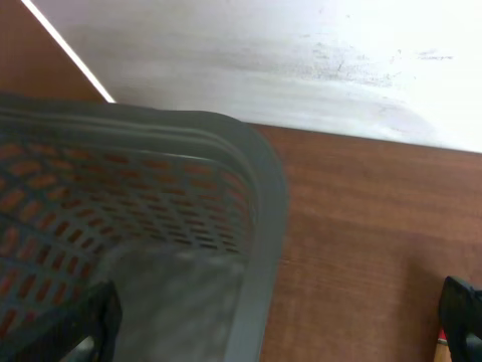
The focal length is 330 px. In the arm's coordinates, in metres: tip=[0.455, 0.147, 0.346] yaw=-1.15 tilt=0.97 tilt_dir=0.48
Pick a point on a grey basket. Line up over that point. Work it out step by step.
Grey basket: pixel (92, 179)
Going straight down, the gripper lands at: (303, 348)
Error right in the image ~ -0.195 m
Error up in the image ~ 0.135 m
Image right, in the arm's axes = (cos(yaw), sin(yaw)) = (cos(-1.15), sin(-1.15)) = (0.408, -0.913)
Image up, in the arm's axes = (-sin(yaw), cos(yaw)) = (0.913, 0.408)
Move = error right * image right + error up * image up = -0.195 * (0.408, -0.913) + 0.135 * (0.913, 0.408) = (0.044, 0.233) m
Goal = tip + move = (0.455, 0.147) + (0.044, 0.233) = (0.499, 0.380) m
Length of the move = sqrt(0.044**2 + 0.233**2) = 0.237 m
Lined up before moving (within 0.02 m)? 0.237 >= 0.02, so no
